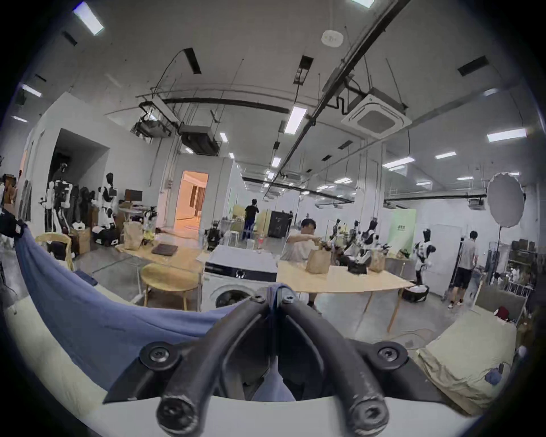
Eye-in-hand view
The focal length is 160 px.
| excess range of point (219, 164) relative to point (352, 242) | 3.5 feet |
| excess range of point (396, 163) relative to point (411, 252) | 2.9 feet |
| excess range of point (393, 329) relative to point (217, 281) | 1.0 feet |
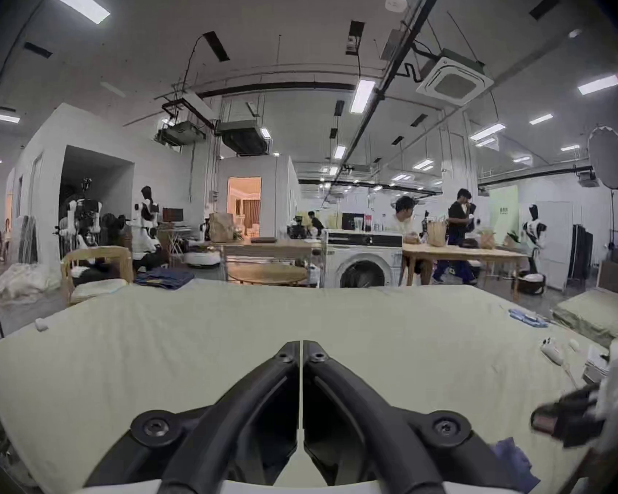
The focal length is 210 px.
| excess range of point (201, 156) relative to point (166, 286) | 14.9 feet |
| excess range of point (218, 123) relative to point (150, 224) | 6.4 feet |
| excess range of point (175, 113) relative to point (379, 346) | 10.8 feet |
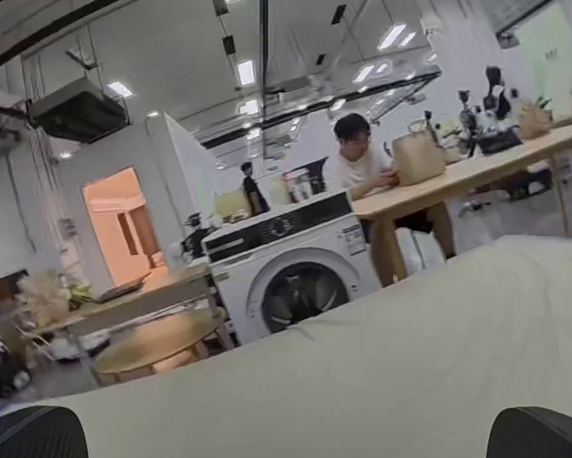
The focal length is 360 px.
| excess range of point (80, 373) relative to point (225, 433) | 8.6 feet |
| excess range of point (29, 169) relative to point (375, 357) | 13.6 feet |
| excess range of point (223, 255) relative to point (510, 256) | 1.8 feet |
